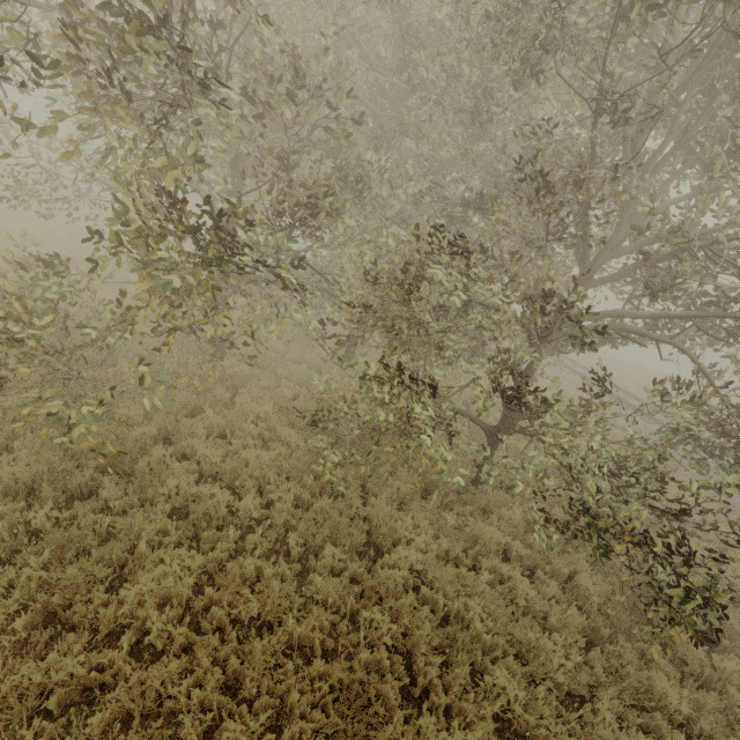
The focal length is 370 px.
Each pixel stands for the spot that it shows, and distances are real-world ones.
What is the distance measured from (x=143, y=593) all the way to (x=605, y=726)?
612cm

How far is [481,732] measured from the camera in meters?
4.21

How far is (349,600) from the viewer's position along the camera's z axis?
5277 millimetres

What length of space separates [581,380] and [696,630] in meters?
14.9

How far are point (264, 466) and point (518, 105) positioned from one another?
8064mm

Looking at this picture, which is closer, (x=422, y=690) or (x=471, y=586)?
(x=422, y=690)

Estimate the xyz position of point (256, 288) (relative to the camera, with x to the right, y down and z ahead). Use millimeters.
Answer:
(-3410, -2441, 11078)

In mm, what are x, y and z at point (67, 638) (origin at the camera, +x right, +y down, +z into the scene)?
(-3294, 2929, 4031)

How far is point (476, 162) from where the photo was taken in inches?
310

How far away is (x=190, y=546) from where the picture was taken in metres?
5.71

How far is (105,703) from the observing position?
3.89 m

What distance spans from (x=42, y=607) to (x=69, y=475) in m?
2.43

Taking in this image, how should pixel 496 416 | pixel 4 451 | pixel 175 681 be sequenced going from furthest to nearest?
pixel 496 416
pixel 4 451
pixel 175 681

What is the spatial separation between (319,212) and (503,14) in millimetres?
3493

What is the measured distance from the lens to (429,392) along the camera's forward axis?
5.05 meters

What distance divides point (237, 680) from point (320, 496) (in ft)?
10.6

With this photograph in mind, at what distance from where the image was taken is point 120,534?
5.35 m

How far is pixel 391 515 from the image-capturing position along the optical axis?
23.1 feet

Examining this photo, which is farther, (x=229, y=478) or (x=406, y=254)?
(x=229, y=478)

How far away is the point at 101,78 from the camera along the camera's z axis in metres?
3.67

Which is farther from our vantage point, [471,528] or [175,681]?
[471,528]

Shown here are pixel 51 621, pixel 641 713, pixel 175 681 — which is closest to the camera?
pixel 175 681

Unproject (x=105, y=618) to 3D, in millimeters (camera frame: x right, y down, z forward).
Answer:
(-3018, 2833, 4227)
